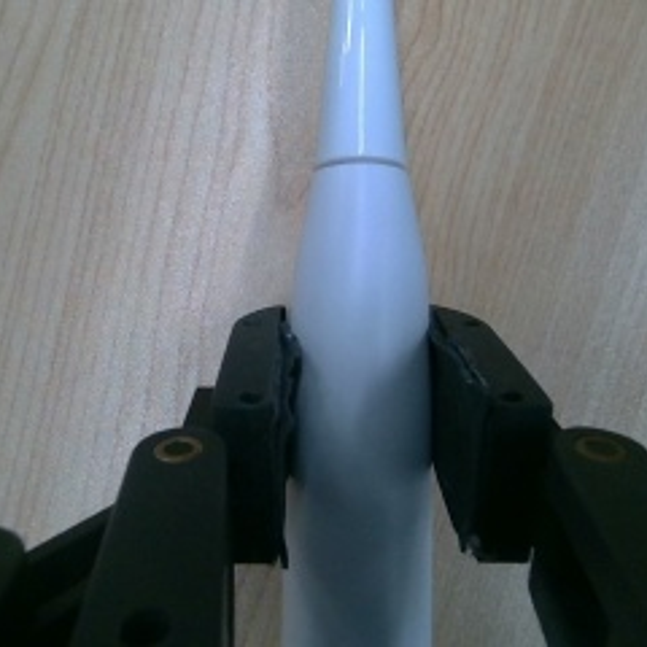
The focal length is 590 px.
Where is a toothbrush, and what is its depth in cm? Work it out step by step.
Location: (359, 405)
Edges: (289, 322), (426, 325)
Apparent size = √((426 − 289)² + (325 − 322)²) = 137 px
Real size ≈ 2.1 cm
Distance from the camera = focal length × real size / apparent size = 590 × 2.1 / 137 = 9.0 cm
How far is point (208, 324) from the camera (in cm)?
11.3
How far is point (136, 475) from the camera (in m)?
0.07
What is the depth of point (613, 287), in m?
0.11
